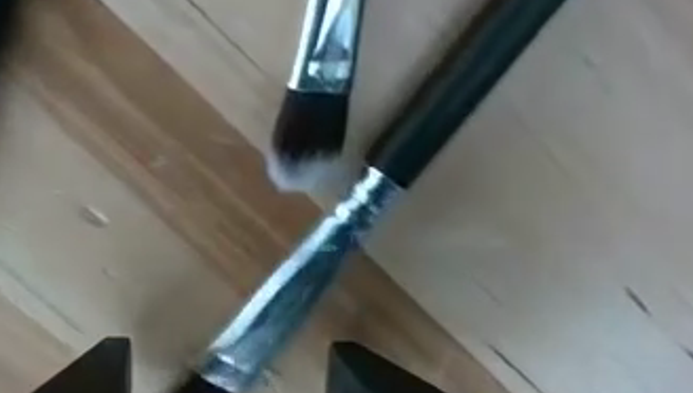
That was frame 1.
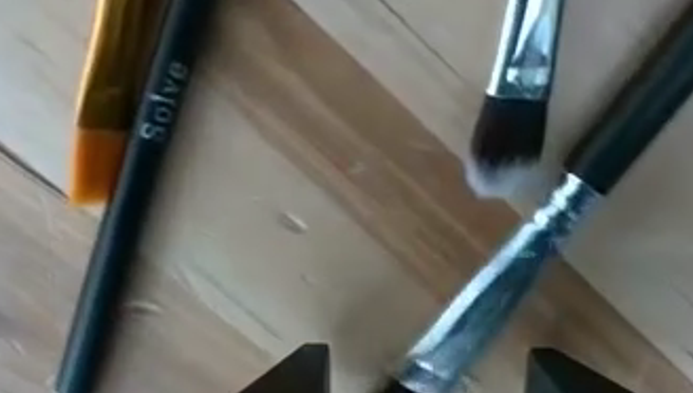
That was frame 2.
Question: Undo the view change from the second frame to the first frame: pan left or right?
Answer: left

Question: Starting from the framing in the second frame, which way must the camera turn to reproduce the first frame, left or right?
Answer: right

